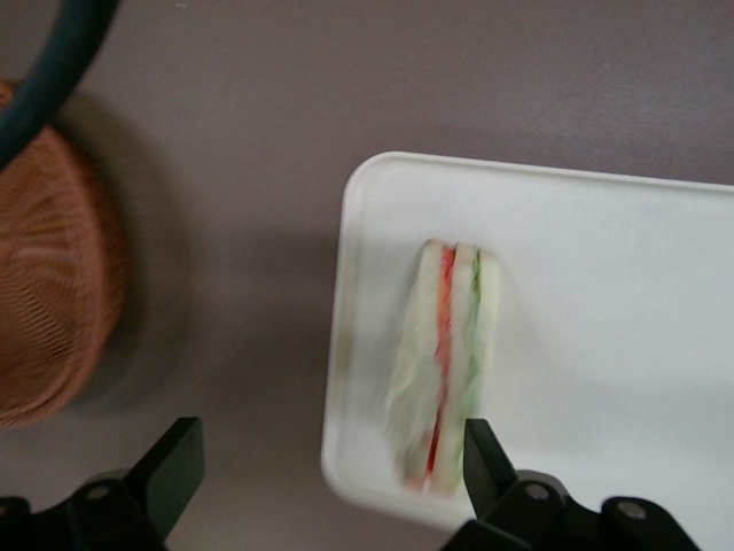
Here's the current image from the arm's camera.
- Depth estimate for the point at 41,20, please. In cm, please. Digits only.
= 34.2
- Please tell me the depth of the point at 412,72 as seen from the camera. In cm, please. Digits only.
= 28.4
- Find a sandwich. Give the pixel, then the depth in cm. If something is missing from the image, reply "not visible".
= 445,369, 29.3 centimetres
